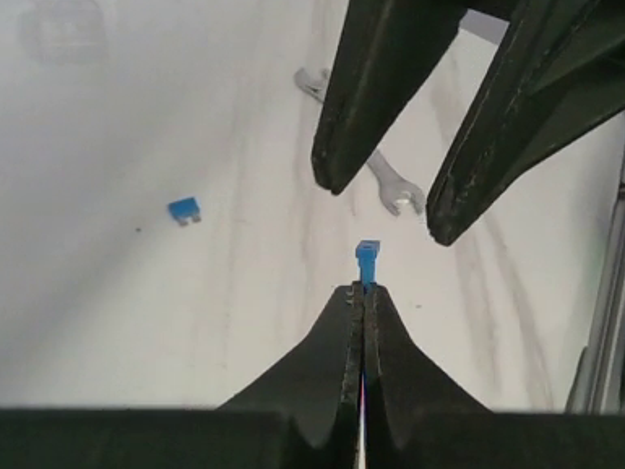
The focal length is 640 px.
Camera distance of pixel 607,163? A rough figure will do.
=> 22 inches
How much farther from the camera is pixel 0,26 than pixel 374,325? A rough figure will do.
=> 16 inches
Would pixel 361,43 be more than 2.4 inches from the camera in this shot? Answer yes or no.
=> yes
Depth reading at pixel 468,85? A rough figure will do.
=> 23 inches
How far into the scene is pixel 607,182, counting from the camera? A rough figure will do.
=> 22 inches
